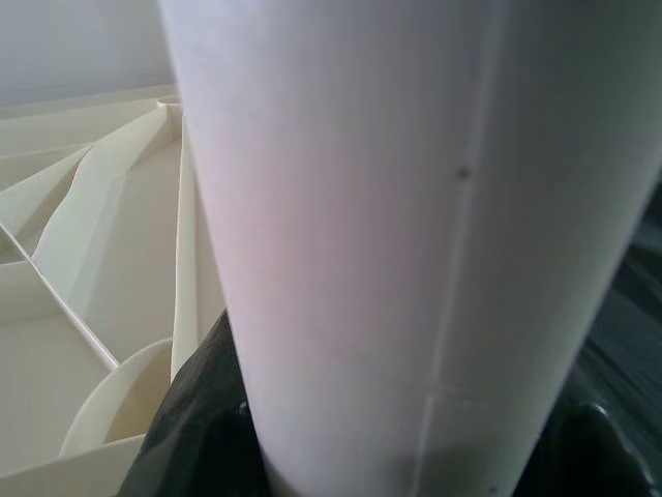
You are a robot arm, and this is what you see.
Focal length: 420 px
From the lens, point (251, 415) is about 6.1cm away.
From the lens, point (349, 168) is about 4.4cm away.
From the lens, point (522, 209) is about 4.5cm away.
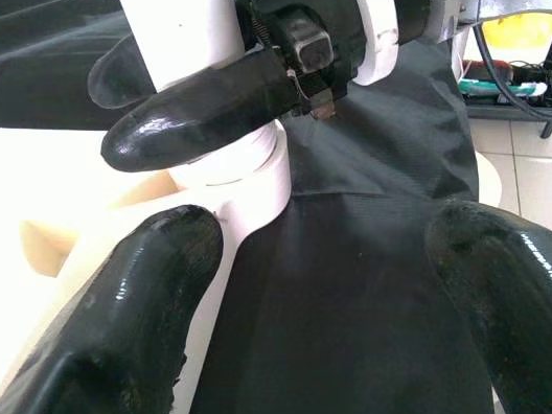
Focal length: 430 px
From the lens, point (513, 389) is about 6.9cm away.
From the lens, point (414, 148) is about 25.1cm away.
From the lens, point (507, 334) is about 7.0cm away.
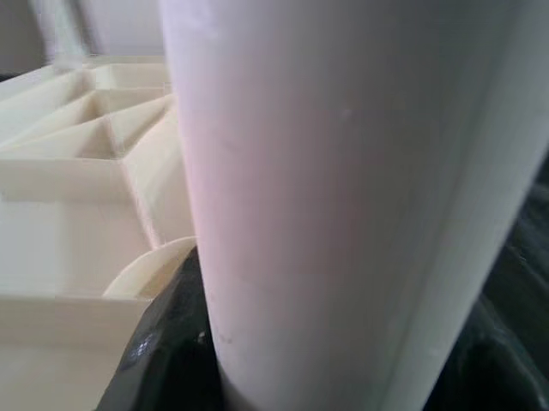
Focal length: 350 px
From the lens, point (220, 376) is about 6.1cm away.
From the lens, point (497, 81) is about 4.4cm away.
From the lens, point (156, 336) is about 5.7cm away.
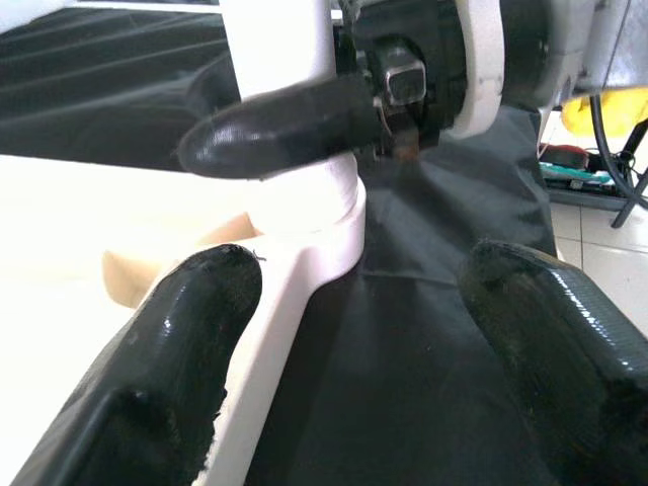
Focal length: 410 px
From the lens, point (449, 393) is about 18.2cm away.
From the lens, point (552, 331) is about 6.7cm away.
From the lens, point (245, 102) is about 14.3cm away.
